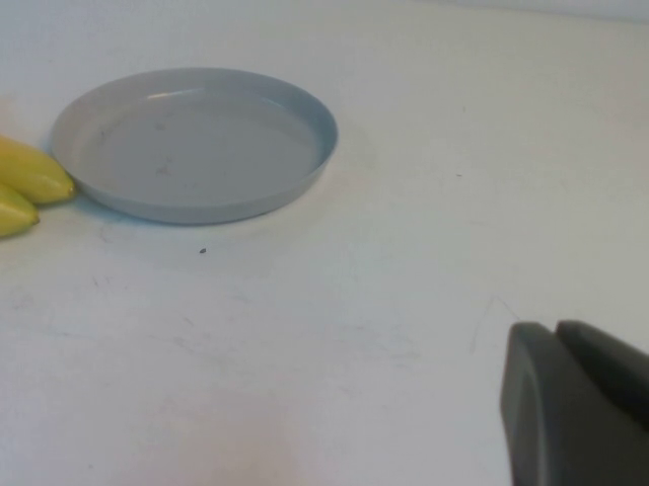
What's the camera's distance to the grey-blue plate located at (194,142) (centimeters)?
45.8 centimetres
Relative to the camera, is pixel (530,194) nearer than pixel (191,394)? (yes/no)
no
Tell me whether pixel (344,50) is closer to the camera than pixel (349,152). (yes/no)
no
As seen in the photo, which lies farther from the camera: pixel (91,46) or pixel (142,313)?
pixel (91,46)
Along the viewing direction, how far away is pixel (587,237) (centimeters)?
40.6 centimetres
